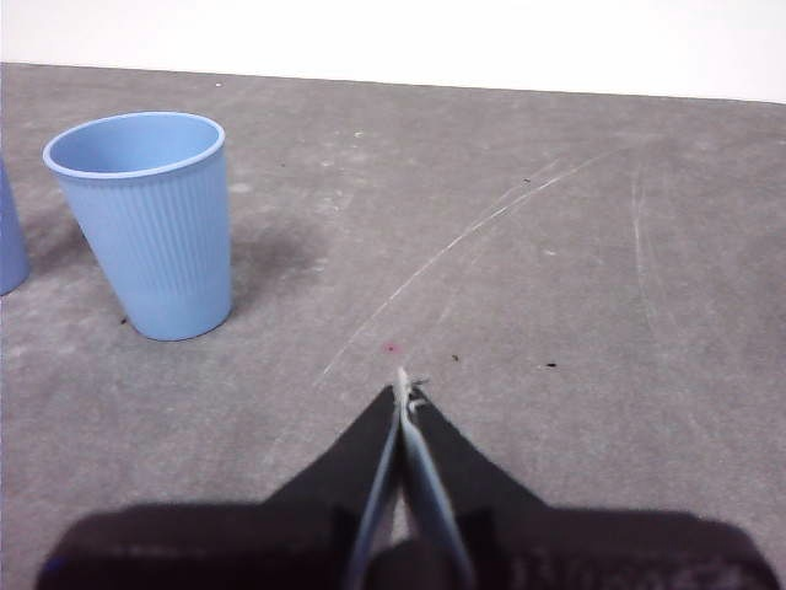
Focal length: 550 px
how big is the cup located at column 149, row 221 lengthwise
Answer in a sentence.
From one end to the other, the cup located at column 149, row 221 is roughly 12.0 centimetres.
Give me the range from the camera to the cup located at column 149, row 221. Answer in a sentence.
The camera sees the cup located at column 149, row 221 at a depth of 26.2 centimetres.
